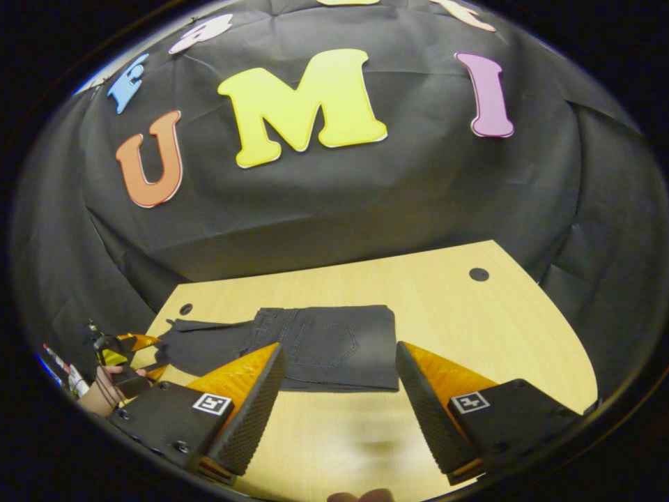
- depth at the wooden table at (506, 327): 33 centimetres
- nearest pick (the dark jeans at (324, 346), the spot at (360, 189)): the dark jeans at (324, 346)
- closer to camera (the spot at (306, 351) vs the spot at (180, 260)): the spot at (306, 351)
